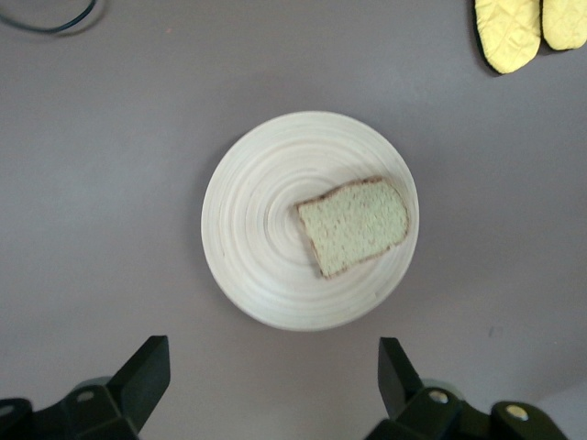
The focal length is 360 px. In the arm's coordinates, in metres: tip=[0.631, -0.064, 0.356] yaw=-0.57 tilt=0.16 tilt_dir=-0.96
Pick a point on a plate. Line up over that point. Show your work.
Plate: pixel (251, 229)
Spot straight below the gripper: (252, 233)
Error right in the image ~ -0.001 m
Error up in the image ~ 0.005 m
Image right, in the arm's axes = (cos(yaw), sin(yaw)) = (cos(-0.57), sin(-0.57)) = (0.842, -0.540)
Image up, in the arm's axes = (-sin(yaw), cos(yaw)) = (0.540, 0.842)
Move = error right * image right + error up * image up = -0.001 * (0.842, -0.540) + 0.005 * (0.540, 0.842) = (0.002, 0.005) m
New position = tip + move = (0.631, -0.064) + (0.002, 0.005) = (0.633, -0.059) m
Length of the move = sqrt(0.002**2 + 0.005**2) = 0.005 m
Lined up before moving (within 0.02 m)? 0.005 < 0.02, so yes
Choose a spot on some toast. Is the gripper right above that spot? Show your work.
Toast: pixel (353, 225)
Spot straight below the gripper: (252, 233)
Error right in the image ~ 0.140 m
Error up in the image ~ 0.007 m
Image right, in the arm's axes = (cos(yaw), sin(yaw)) = (cos(-0.57), sin(-0.57)) = (0.842, -0.540)
Image up, in the arm's axes = (-sin(yaw), cos(yaw)) = (0.540, 0.842)
Move = error right * image right + error up * image up = 0.140 * (0.842, -0.540) + 0.007 * (0.540, 0.842) = (0.122, -0.070) m
New position = tip + move = (0.631, -0.064) + (0.122, -0.070) = (0.753, -0.134) m
Length of the move = sqrt(0.122**2 + (-0.070)**2) = 0.141 m
Lined up (within 0.02 m)? 0.141 >= 0.02, so no
